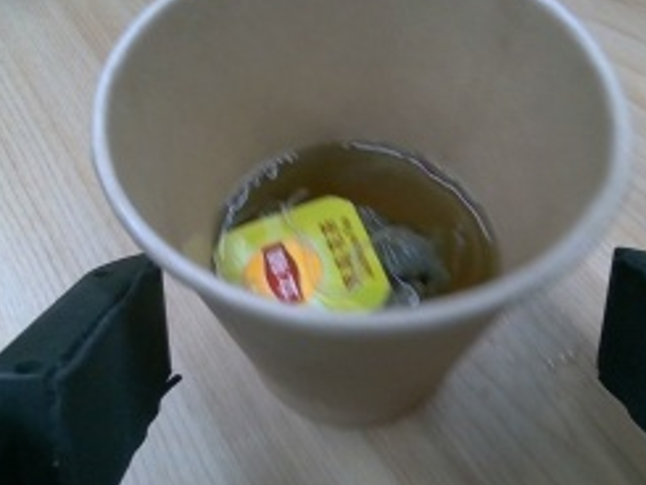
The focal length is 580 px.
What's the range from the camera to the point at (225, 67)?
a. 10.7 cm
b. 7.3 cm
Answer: a
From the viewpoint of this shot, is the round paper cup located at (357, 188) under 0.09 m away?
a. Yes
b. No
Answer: b
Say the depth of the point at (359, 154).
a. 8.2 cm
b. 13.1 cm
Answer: b
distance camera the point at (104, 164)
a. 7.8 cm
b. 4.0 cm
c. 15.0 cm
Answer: a
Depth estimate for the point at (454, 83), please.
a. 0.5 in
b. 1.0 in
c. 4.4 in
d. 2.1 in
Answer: c
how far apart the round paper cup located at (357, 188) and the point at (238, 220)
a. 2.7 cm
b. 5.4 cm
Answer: a
